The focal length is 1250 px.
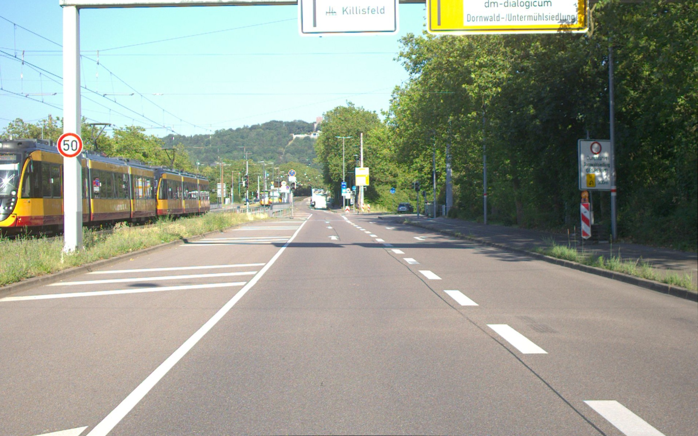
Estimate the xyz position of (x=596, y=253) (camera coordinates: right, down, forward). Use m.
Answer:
(6.45, 1.01, 32.22)

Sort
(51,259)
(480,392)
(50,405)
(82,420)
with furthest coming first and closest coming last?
(51,259)
(480,392)
(50,405)
(82,420)

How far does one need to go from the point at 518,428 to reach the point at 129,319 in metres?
8.21

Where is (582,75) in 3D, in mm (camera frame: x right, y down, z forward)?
(7961, -4624, 42016)

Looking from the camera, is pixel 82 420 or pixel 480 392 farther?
pixel 480 392

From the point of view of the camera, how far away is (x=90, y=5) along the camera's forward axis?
94.4 ft

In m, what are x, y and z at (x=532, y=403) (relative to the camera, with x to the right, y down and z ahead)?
(1.38, 1.41, 9.27)

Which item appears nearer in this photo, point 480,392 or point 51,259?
point 480,392

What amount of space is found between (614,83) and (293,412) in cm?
3586

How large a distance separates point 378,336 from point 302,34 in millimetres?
15556

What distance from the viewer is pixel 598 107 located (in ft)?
138

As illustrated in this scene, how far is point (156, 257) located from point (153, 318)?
15219mm

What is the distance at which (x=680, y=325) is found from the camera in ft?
50.9

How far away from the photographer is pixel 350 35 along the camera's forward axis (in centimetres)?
2835

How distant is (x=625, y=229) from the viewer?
1542 inches

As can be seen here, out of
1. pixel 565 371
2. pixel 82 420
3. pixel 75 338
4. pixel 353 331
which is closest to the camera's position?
pixel 82 420

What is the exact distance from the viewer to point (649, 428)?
27.4ft

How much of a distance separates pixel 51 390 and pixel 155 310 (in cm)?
697

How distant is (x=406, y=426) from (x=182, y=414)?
5.38 ft

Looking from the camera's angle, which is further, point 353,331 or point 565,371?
point 353,331

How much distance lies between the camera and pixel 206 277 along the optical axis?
24016mm

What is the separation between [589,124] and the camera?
46961mm

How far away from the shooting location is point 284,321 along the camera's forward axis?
1550 centimetres
